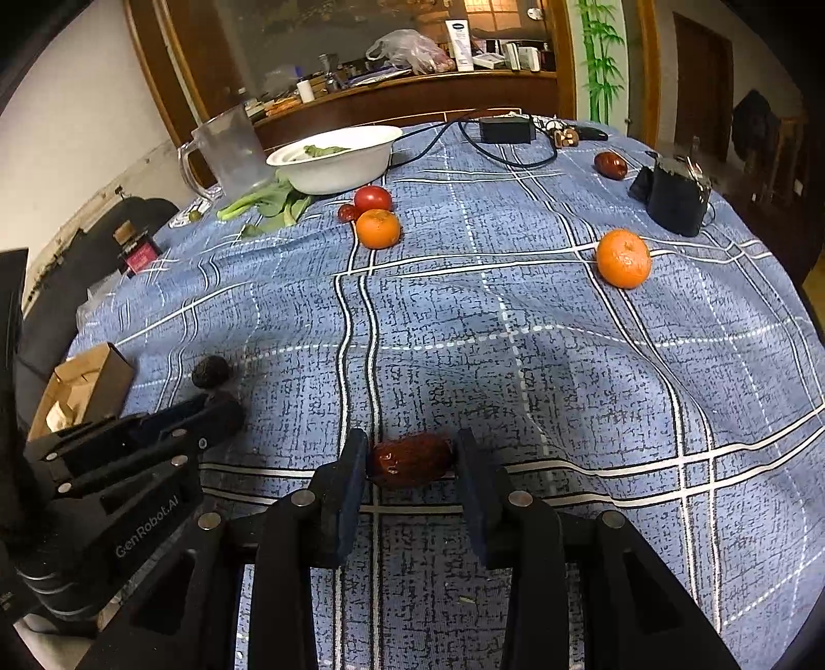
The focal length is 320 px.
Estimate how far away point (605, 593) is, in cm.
4.2
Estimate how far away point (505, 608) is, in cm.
8.3
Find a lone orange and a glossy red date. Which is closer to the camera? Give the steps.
Lone orange: pixel (622, 257), depth: about 14.5 cm
Glossy red date: pixel (410, 459), depth: about 10.6 cm
Depths: 10.6 < 14.5
Closer to the camera: glossy red date
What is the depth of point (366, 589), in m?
0.098
